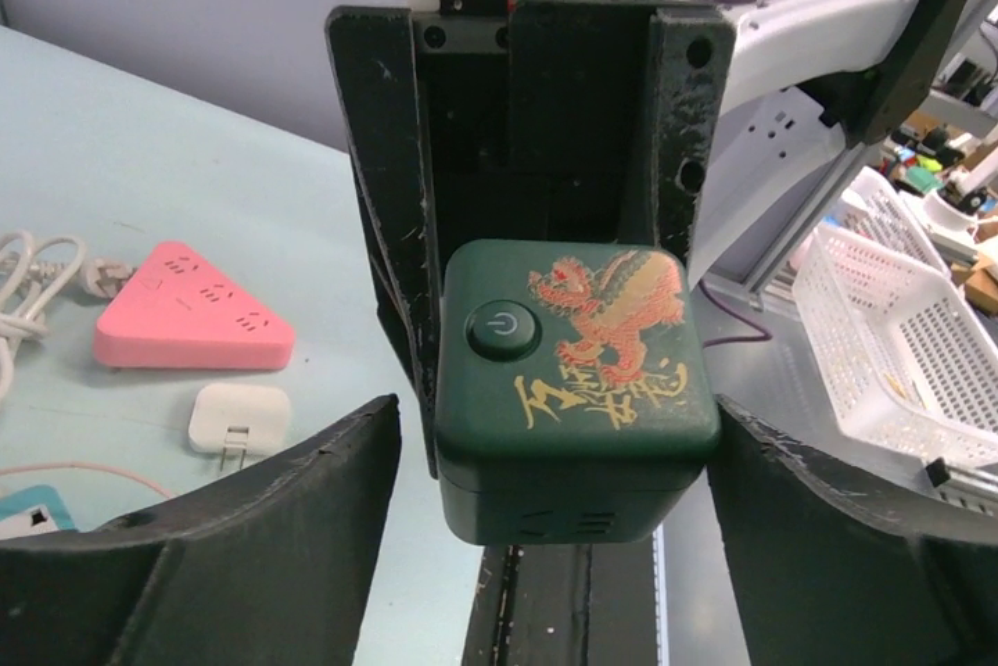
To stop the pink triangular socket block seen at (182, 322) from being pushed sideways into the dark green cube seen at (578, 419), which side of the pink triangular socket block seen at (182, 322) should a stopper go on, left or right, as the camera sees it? Right.
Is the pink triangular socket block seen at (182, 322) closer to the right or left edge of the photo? Left.
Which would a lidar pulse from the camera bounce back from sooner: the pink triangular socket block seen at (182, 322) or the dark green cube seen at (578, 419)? The dark green cube.
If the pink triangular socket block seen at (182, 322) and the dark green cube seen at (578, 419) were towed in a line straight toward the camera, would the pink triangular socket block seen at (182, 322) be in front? No.
